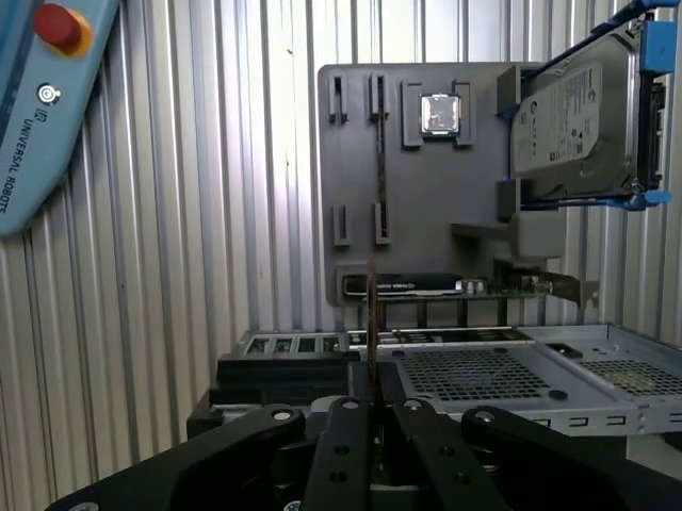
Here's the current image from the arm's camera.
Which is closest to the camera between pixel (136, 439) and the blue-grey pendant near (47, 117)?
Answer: Between the blue-grey pendant near (47, 117) and pixel (136, 439), the nearer to the camera turns out to be the blue-grey pendant near (47, 117).
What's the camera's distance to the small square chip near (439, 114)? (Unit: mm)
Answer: The camera sees the small square chip near (439, 114) at a depth of 363 mm.
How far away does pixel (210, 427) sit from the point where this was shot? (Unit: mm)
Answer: Pixel (210, 427) is at a depth of 223 mm.
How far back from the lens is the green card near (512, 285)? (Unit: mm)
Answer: The z-distance from the camera to the green card near (512, 285) is 337 mm.
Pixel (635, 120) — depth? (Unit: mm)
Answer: Looking through the camera, pixel (635, 120) is about 239 mm away.
